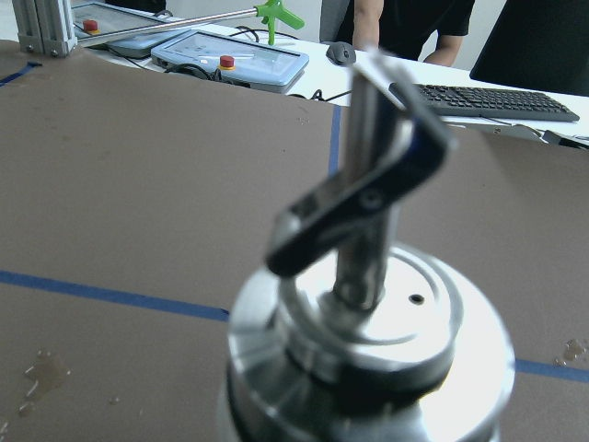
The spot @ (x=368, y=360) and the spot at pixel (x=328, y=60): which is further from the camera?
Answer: the spot at pixel (x=328, y=60)
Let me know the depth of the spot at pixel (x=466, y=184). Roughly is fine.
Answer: approximately 482mm
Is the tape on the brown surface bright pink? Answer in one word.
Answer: No
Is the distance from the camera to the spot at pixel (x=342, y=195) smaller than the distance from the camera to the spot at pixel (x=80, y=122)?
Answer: yes
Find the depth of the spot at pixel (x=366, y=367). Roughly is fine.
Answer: approximately 126mm
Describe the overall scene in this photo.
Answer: A round silver metal part with a post and a crossbar fills the foreground above a brown work surface marked with blue lines. Behind it is a white desk holding computer equipment and devices with red buttons, and a person in dark clothing is partly visible there.
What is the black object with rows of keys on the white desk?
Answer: It is a computer keyboard.
